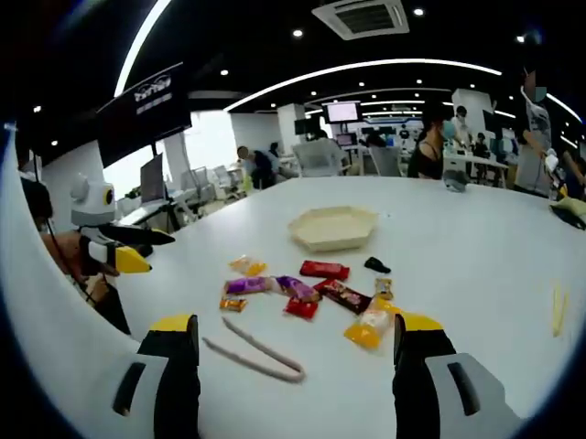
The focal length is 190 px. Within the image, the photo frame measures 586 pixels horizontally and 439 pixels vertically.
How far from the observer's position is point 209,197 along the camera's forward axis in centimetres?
265.4

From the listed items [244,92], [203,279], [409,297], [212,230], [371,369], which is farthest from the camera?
[244,92]

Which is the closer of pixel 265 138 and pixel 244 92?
pixel 244 92

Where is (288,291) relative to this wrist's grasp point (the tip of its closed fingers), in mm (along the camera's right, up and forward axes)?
(-23, -44, 157)

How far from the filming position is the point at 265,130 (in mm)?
5855

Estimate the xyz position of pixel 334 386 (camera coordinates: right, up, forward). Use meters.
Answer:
(0.039, -0.163, 0.145)

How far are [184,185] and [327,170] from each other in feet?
7.745

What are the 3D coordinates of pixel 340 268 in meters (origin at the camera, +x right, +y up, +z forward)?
(0.073, -0.070, 0.315)

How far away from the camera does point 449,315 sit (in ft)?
0.588

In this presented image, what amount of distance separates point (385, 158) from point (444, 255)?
1.127 meters

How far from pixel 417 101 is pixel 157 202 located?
689.6 centimetres

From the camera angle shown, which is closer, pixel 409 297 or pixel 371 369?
pixel 371 369

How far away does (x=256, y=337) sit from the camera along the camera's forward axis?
0.725ft

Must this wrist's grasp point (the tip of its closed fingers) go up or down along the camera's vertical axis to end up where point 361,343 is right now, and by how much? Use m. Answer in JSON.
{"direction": "down", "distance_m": 0.082}

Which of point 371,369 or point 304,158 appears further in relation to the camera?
point 304,158

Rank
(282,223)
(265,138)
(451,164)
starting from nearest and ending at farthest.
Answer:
1. (282,223)
2. (451,164)
3. (265,138)

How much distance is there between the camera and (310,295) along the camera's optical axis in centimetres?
26.4

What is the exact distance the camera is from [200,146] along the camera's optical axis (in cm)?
441.0

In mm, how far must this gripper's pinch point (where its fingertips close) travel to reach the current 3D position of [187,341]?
87

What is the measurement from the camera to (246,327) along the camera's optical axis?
23.9 centimetres

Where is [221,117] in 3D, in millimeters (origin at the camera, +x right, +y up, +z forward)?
(-2190, 3179, 4689)

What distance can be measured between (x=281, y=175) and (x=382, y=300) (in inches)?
108.10

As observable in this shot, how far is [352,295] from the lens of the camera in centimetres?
25.0

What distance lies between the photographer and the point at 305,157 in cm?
201.5

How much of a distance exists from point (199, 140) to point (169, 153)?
895 millimetres

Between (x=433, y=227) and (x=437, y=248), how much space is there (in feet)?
0.333

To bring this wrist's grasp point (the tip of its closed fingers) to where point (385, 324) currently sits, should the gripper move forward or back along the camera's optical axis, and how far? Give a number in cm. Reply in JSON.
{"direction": "forward", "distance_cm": 6.3}
